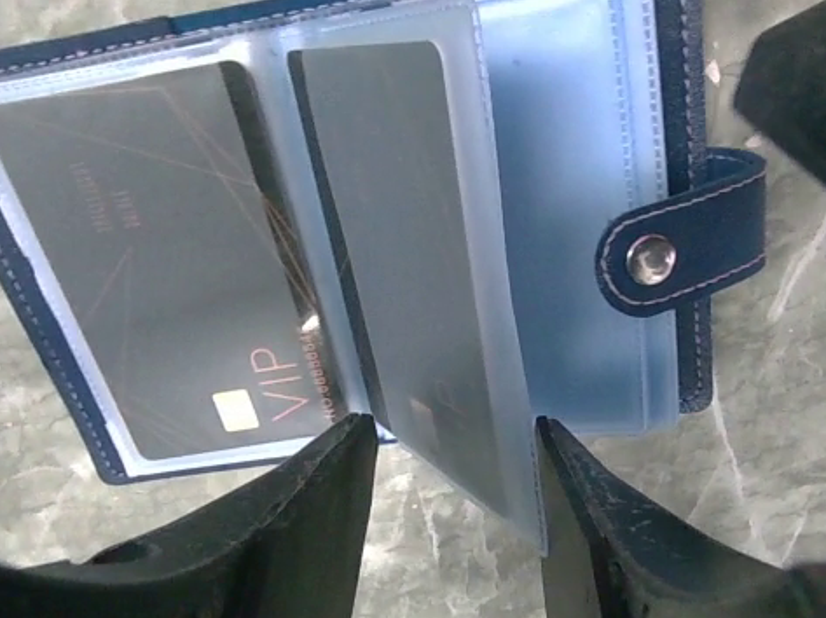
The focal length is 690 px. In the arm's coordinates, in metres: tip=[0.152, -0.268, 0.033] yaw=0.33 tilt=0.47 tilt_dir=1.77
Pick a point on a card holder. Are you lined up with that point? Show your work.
Card holder: pixel (430, 201)
Where the gripper would land: (481, 393)
Gap right in the image ≈ -0.009 m
Gap up in the image ≈ 0.054 m
Image right, in the arm's axes = (cos(yaw), sin(yaw)) = (cos(0.33), sin(0.33)) = (0.946, 0.324)
Image up, in the arm's axes = (-sin(yaw), cos(yaw)) = (-0.324, 0.946)
Move = gap right × image right + gap up × image up = -0.009 × (0.946, 0.324) + 0.054 × (-0.324, 0.946) = (-0.026, 0.048) m
Goal = tip + move = (0.152, -0.268) + (-0.026, 0.048) = (0.126, -0.220) m
Distance to move = √((-0.026)² + 0.048²) = 0.055 m
Lined up (within 0.02 m)? 0.055 ≥ 0.02, so no
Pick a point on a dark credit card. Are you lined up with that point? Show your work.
Dark credit card: pixel (145, 184)
Where the gripper would land: (481, 393)
Gap right in the image ≈ -0.069 m
Gap up in the image ≈ 0.052 m
Image right, in the arm's axes = (cos(yaw), sin(yaw)) = (cos(0.33), sin(0.33)) = (0.946, 0.324)
Image up, in the arm's axes = (-sin(yaw), cos(yaw)) = (-0.324, 0.946)
Move = gap right × image right + gap up × image up = -0.069 × (0.946, 0.324) + 0.052 × (-0.324, 0.946) = (-0.082, 0.027) m
Goal = tip + move = (0.152, -0.268) + (-0.082, 0.027) = (0.070, -0.241) m
Distance to move = √((-0.082)² + 0.027²) = 0.086 m
Lined up (within 0.02 m)? 0.086 ≥ 0.02, so no
